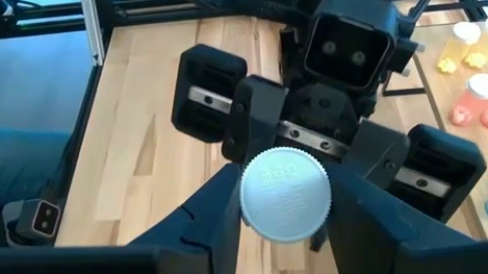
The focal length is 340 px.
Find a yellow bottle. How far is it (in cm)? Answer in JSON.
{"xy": [466, 32], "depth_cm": 36.1}
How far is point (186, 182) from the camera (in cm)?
52.0
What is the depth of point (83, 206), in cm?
51.3
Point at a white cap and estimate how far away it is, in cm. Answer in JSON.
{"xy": [285, 189], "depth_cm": 9.4}
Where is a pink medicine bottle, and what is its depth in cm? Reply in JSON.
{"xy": [482, 90], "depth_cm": 32.0}
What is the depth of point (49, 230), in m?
0.48
